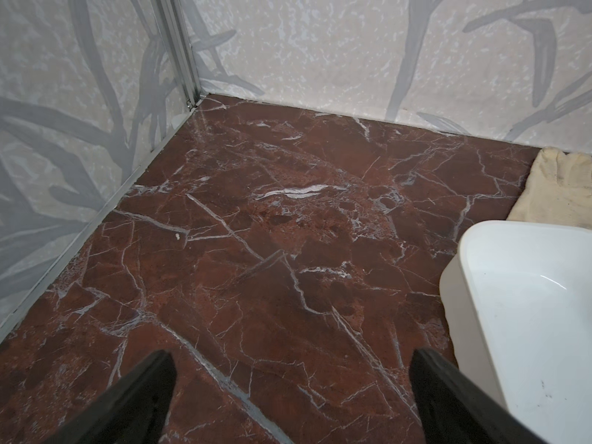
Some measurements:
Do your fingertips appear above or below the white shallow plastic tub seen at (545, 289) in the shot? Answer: below
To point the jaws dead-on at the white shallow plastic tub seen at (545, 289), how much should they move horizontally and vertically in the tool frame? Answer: right by 26.3 centimeters and down by 8.8 centimeters
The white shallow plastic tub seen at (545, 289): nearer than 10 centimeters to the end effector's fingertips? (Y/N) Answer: N
